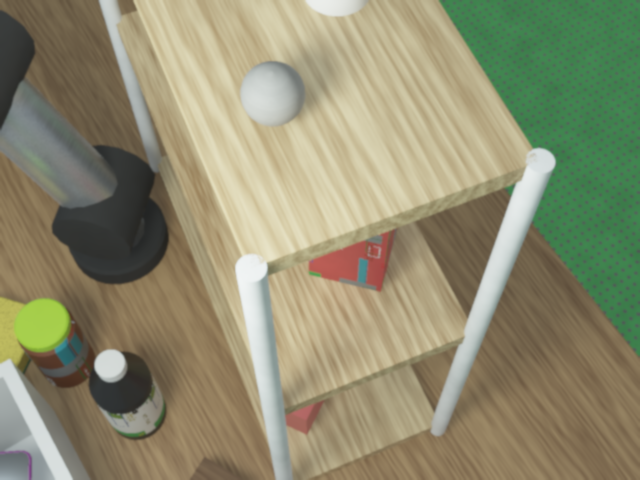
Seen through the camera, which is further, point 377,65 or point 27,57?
point 27,57

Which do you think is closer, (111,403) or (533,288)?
(111,403)

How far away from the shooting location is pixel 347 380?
77.6cm

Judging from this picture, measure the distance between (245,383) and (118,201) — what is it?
0.845ft

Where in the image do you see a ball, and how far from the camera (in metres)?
(273, 93), 0.535 metres

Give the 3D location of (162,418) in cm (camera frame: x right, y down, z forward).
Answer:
(-18.2, 20.6, 104.7)

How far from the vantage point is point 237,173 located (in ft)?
1.81

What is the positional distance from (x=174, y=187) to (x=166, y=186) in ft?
0.04

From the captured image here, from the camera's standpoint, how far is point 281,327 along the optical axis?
799 mm

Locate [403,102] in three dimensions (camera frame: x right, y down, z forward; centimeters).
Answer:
(5.3, -8.7, 57.6)

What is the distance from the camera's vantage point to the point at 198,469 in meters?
0.99

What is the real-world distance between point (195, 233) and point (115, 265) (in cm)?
10.9

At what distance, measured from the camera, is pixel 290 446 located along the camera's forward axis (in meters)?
1.03

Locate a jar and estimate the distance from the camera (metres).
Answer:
(54, 342), 0.968 metres

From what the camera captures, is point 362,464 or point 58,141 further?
point 362,464

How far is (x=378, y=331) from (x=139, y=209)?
39.8 centimetres

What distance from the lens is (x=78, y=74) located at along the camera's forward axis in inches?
51.21

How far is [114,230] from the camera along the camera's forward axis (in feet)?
3.38

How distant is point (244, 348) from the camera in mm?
1082
